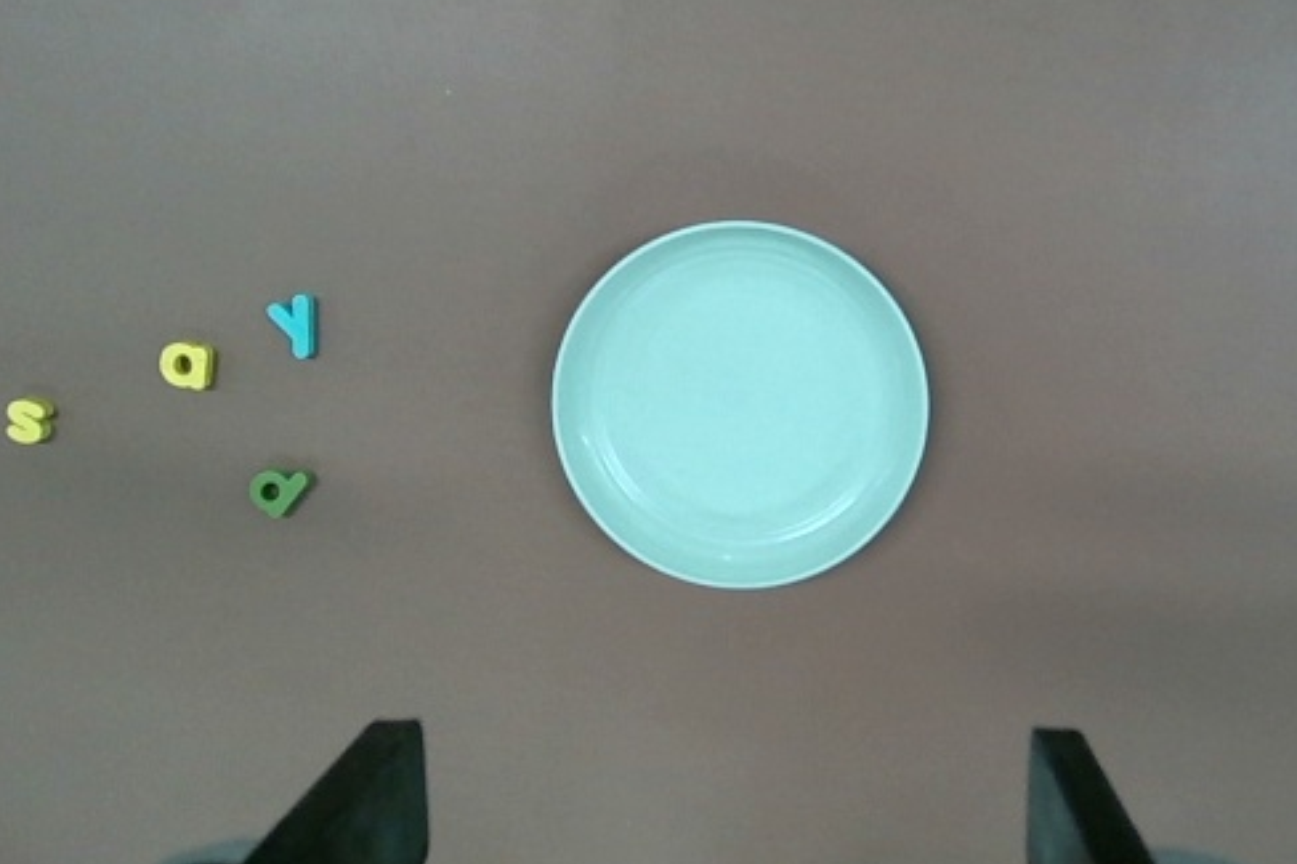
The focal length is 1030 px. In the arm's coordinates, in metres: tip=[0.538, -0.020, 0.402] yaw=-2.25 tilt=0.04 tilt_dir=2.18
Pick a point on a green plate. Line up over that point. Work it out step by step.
Green plate: at (737, 408)
Where the gripper would land: (785, 371)
Offset right in the picture: about -0.027 m
Offset up in the picture: about -0.019 m
Picture right, in the arm's axes = (cos(yaw), sin(yaw)) = (cos(-2.25), sin(-2.25)) = (-0.628, -0.778)
Picture up, in the arm's axes = (-sin(yaw), cos(yaw)) = (0.778, -0.628)
Move = offset right * picture right + offset up * picture up = -0.027 * (-0.628, -0.778) + (-0.019) * (0.778, -0.628) = (0.002, 0.033) m
Target = tip + move = (0.538, -0.020) + (0.002, 0.033) = (0.540, 0.013) m
Length of the move = sqrt(0.002^2 + 0.033^2) = 0.033 m
Lined up already (within 0.02 m)? 0.033 >= 0.02, so no
